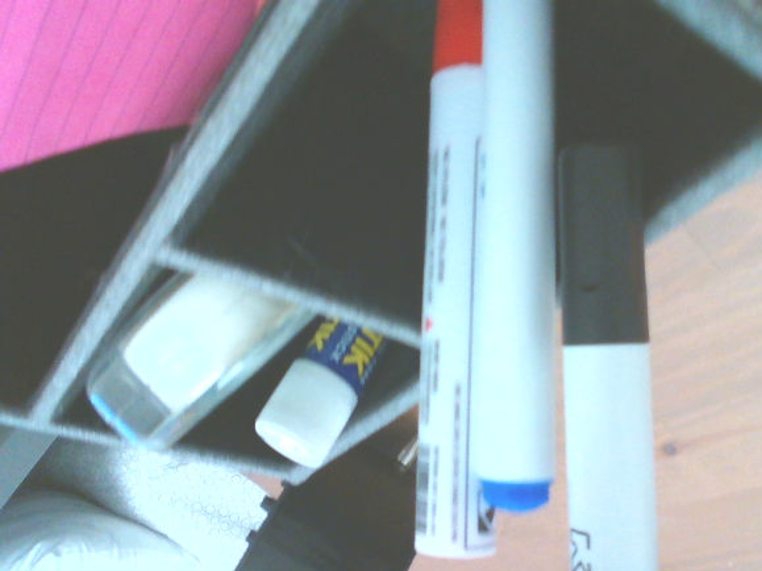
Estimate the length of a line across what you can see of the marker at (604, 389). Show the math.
Real size ~ 1.3 cm
Endpoints: (564, 391), (651, 388)
Size in pixels = sqrt((651 - 564)**2 + (391 - 388)**2) = 87 px
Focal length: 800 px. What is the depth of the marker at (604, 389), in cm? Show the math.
Distance from the camera = focal length * real size / size in pixels = 800 * 1.3 / 87 = 12.0 cm
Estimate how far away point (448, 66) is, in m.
0.158
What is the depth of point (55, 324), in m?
0.211
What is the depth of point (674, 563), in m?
0.337
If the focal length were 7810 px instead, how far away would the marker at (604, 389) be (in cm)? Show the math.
Distance from the camera = focal length * real size / size in pixels = 7810 * 1.3 / 87 = 116.7 cm
